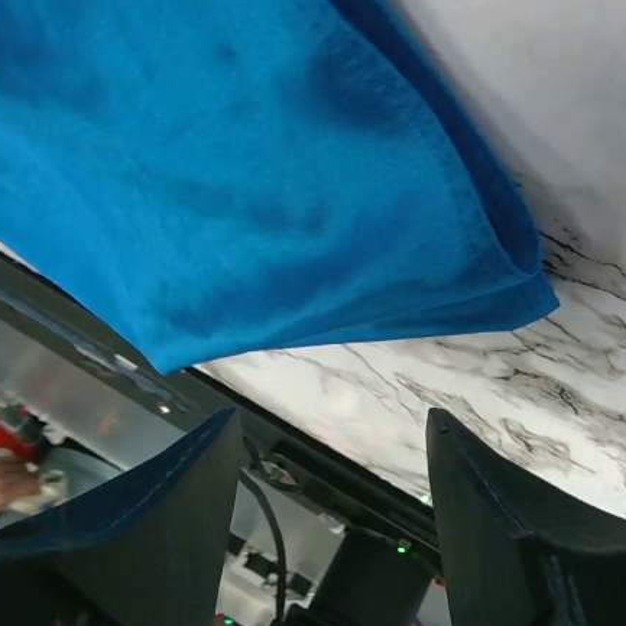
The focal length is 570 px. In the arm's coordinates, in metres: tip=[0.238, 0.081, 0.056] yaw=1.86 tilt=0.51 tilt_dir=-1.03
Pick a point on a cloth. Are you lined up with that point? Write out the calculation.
Cloth: at (237, 174)
Where the gripper would land: (392, 323)
Gap right in the picture ≈ -0.049 m
Gap up in the picture ≈ 0.034 m
Picture right, in the arm's axes = (cos(yaw), sin(yaw)) = (cos(1.86), sin(1.86)) = (-0.285, 0.958)
Picture up, in the arm's axes = (-sin(yaw), cos(yaw)) = (-0.958, -0.285)
Move = gap right × picture right + gap up × picture up = -0.049 × (-0.285, 0.958) + 0.034 × (-0.958, -0.285) = (-0.019, -0.057) m
Goal = tip + move = (0.238, 0.081) + (-0.019, -0.057) = (0.219, 0.024) m
Length of the move = √((-0.019)² + (-0.057)²) = 0.060 m
Lined up (within 0.02 m)? 0.060 ≥ 0.02, so no
